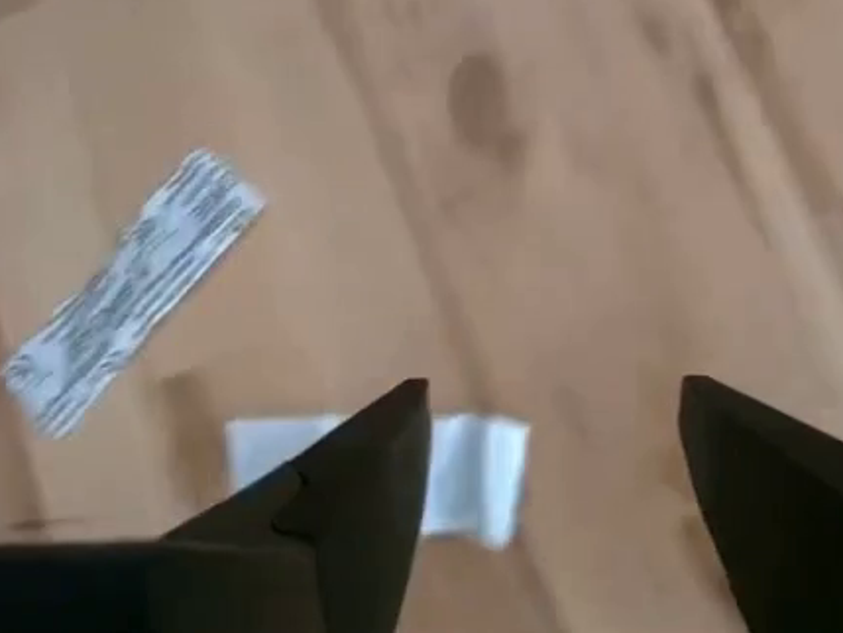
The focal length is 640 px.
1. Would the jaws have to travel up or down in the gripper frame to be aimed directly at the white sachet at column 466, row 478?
down
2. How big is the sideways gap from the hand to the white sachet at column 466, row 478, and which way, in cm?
2.0 centimeters left
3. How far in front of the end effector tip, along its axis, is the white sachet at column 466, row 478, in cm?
3.4 centimeters
